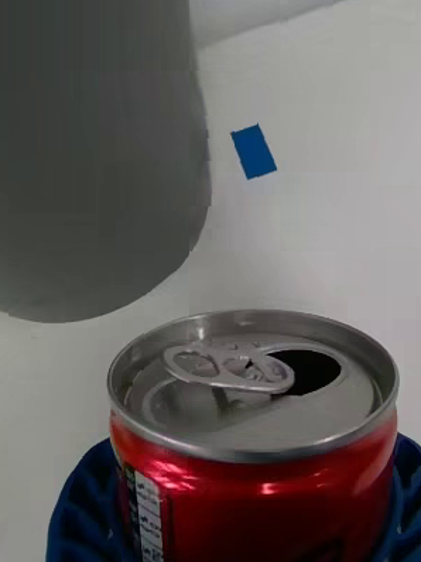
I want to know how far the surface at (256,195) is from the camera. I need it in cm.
It's 31.3 centimetres away.
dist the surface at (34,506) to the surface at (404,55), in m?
It's about 0.331 metres.
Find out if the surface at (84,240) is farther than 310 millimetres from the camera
No
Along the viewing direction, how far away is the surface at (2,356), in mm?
Maybe 296 millimetres.
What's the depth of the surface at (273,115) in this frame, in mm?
Roughly 338 millimetres.
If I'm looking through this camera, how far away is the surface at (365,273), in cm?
Roughly 28.2 centimetres.
